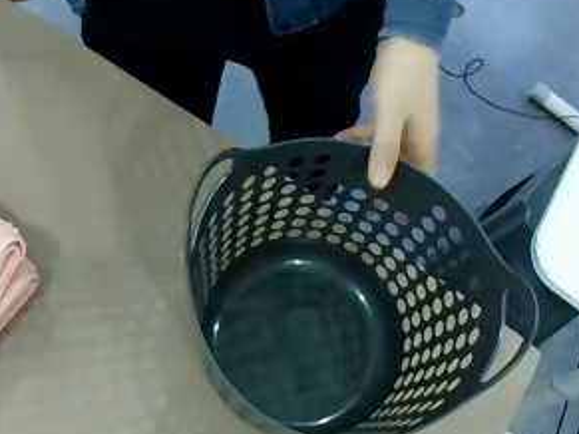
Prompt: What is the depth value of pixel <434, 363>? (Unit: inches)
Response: Maybe 24.5 in.

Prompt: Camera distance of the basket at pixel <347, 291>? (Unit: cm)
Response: It's 74.2 cm away.

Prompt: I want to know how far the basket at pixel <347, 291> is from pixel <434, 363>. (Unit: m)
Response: That's roughly 0.147 m.

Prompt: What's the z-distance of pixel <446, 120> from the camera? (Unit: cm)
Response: 200.8 cm, roughly.

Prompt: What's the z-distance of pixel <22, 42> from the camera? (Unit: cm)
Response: Close to 79.7 cm.

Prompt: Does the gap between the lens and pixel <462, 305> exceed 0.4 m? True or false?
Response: True.

